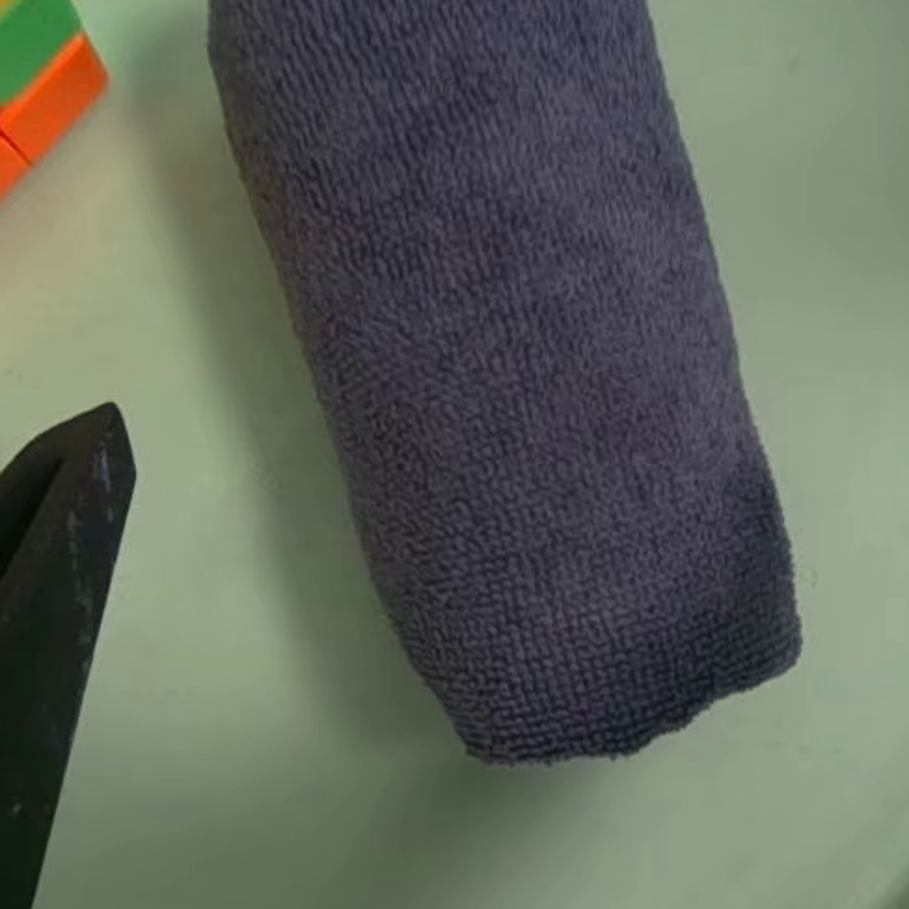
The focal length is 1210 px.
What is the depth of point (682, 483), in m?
0.145
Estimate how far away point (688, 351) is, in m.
0.150
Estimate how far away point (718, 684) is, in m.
0.147
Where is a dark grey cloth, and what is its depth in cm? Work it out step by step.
Position in the image: (453, 127)
Edges: (304, 346), (708, 243)
Apparent size = √((708 − 304)² + (346 − 243)²) = 417 px
Real size ≈ 5.4 cm
Depth = focal length × real size / apparent size = 1210 × 5.4 / 417 = 15.7 cm
